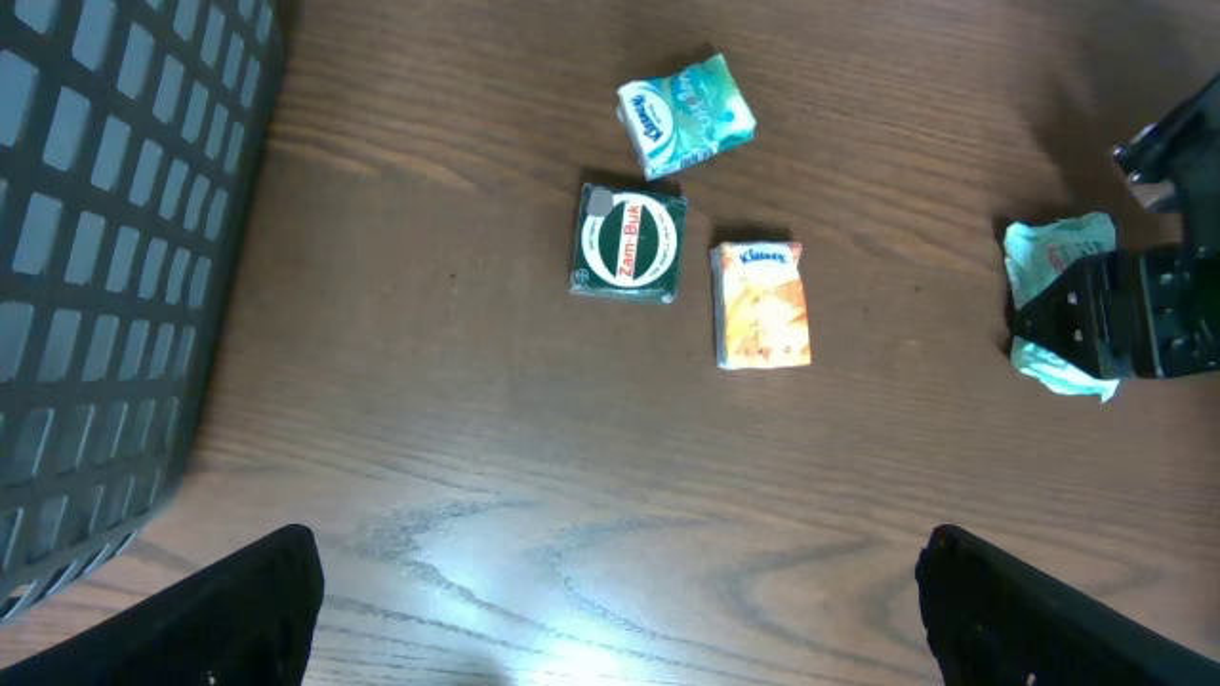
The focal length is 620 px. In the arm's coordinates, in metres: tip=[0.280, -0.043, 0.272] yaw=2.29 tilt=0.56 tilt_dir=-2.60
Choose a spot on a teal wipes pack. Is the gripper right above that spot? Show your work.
Teal wipes pack: pixel (683, 111)
Spot straight below the gripper: (559, 443)
Error right in the picture ≈ 0.066 m
Error up in the picture ≈ 0.192 m
Picture right, in the arm's axes = (cos(yaw), sin(yaw)) = (cos(2.29), sin(2.29)) = (-0.659, 0.752)
Picture up, in the arm's axes = (-sin(yaw), cos(yaw)) = (-0.752, -0.659)
Move = error right × picture right + error up × picture up = 0.066 × (-0.659, 0.752) + 0.192 × (-0.752, -0.659) = (-0.188, -0.077) m
Goal = tip + move = (0.280, -0.043) + (-0.188, -0.077) = (0.092, -0.120) m
Distance to move = √((-0.188)² + (-0.077)²) = 0.203 m
Lined up (within 0.02 m)? 0.203 ≥ 0.02, so no
